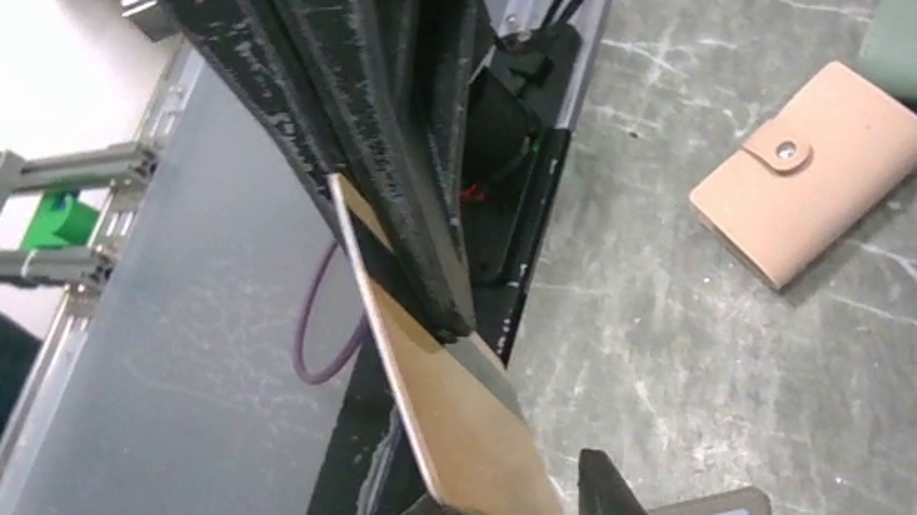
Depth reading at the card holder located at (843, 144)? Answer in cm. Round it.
39

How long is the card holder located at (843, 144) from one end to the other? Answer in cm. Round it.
11

